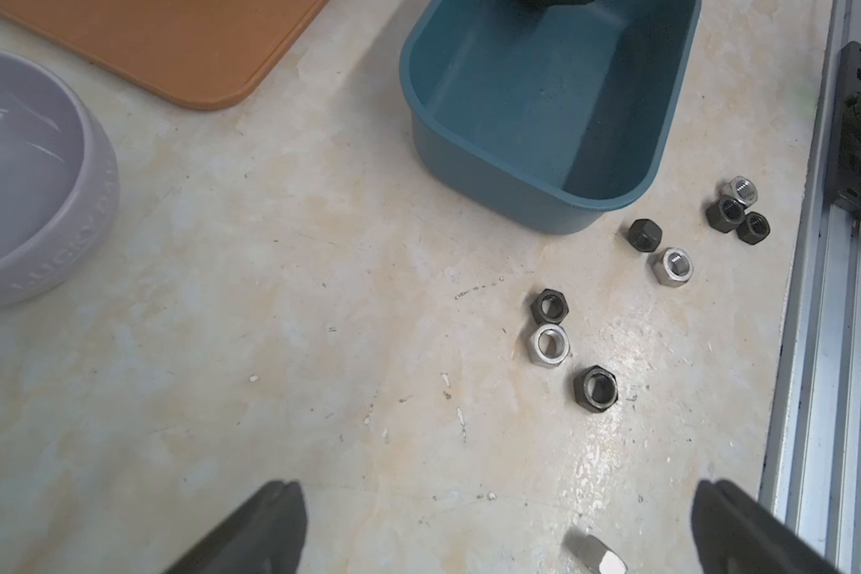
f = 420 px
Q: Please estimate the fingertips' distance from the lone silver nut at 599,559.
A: About 178 mm straight-line.
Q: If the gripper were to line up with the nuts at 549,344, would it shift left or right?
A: Right, I think.
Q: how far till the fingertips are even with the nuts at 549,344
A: About 150 mm.
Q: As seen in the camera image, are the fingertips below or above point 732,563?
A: The fingertips appear above point 732,563 in the camera image.
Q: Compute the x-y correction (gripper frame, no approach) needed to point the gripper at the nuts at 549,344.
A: Move the gripper 40 mm right and 79 mm down.
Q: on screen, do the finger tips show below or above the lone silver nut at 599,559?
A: The finger tips appear above the lone silver nut at 599,559 in the image.
